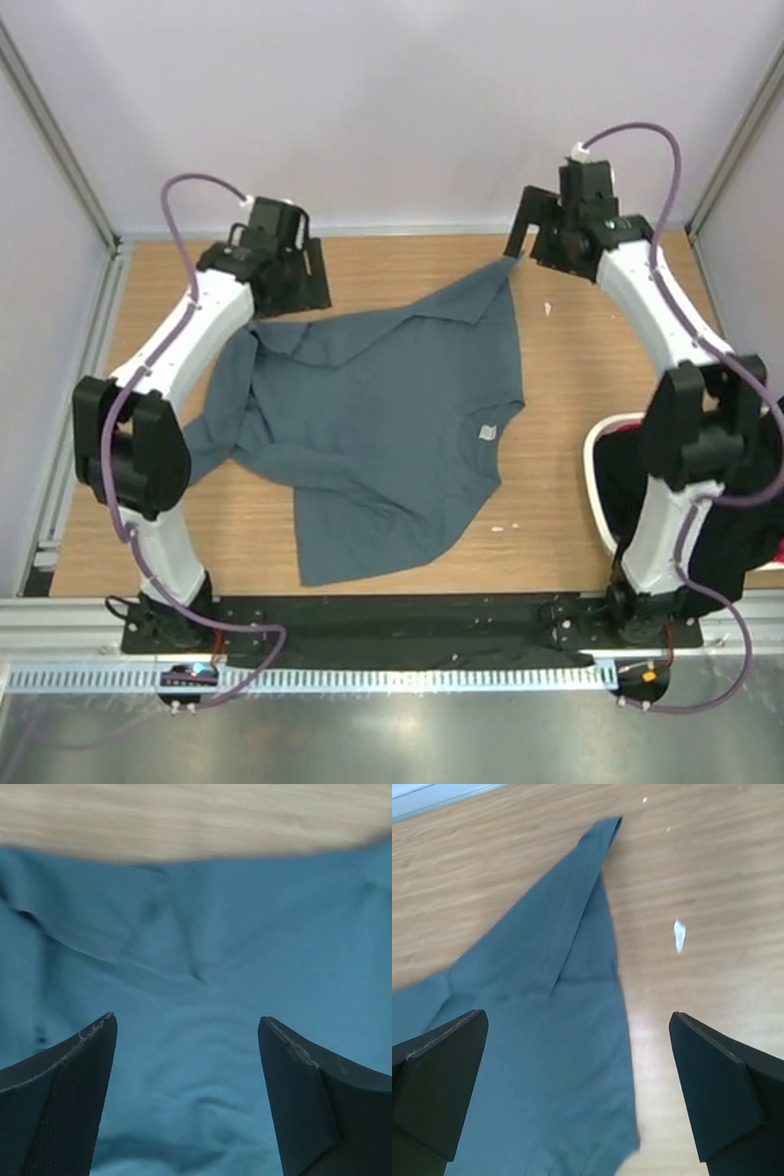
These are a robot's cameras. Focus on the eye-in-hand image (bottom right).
Input: How much approach distance remains between the fingertips and the point at pixel (x=601, y=841)? Measure in centimeters. No need to be exact. Number only.
Output: 22
Input: Checking alignment with the point at pixel (x=601, y=841): does the arm go left or right?
Output: right
